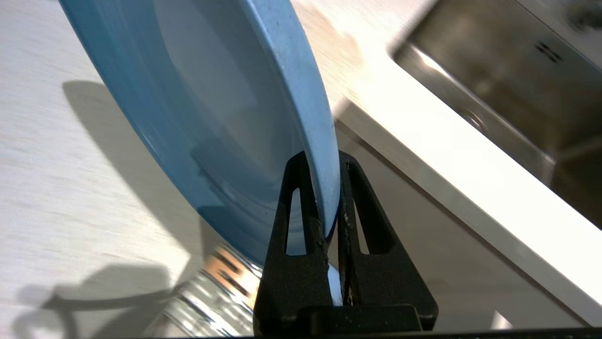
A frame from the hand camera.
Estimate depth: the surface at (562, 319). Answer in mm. Roughly 410 millimeters.
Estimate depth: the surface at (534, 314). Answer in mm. Roughly 438 millimeters.
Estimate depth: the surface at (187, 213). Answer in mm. Roughly 265 millimeters.
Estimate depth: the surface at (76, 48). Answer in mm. Roughly 294 millimeters.
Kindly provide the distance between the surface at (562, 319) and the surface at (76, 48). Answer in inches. 26.1 inches
